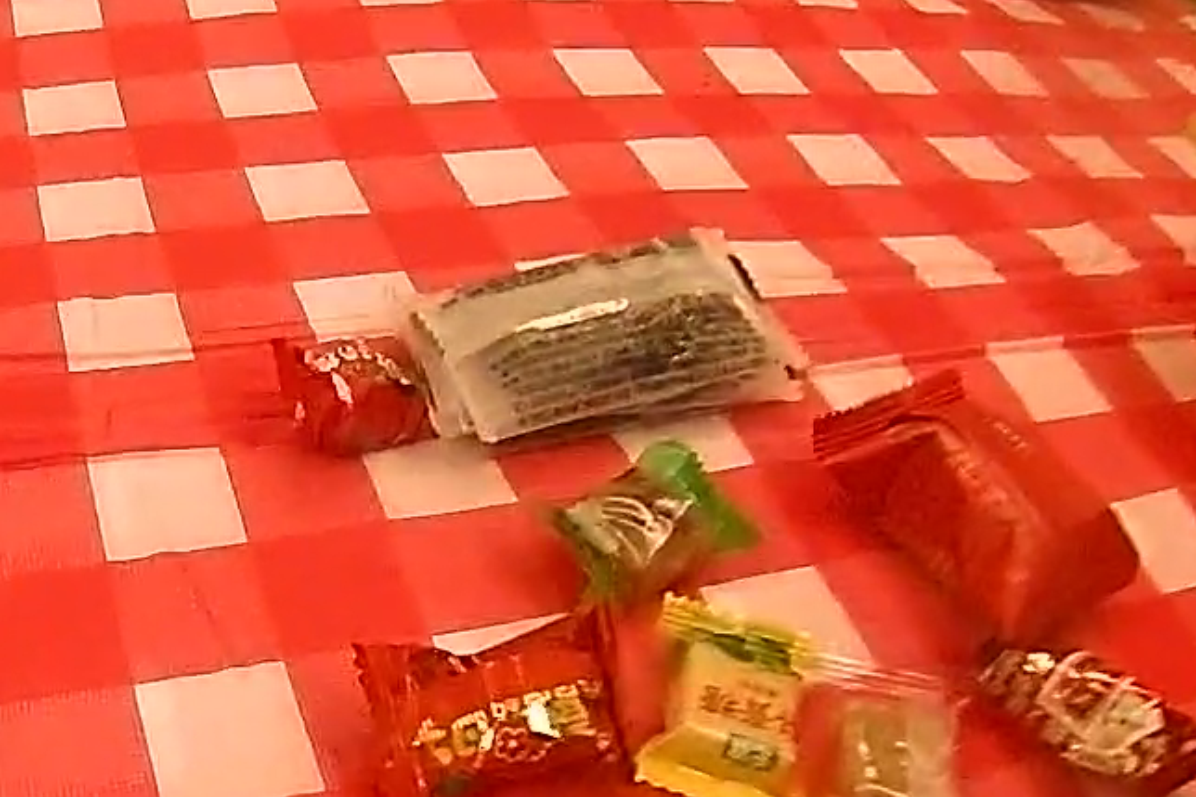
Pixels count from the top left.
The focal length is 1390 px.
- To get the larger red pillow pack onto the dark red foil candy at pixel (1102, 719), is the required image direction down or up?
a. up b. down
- b.
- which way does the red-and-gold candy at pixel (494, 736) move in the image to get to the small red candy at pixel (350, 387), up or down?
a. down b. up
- b.
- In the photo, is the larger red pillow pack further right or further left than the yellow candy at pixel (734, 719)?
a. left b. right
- b.
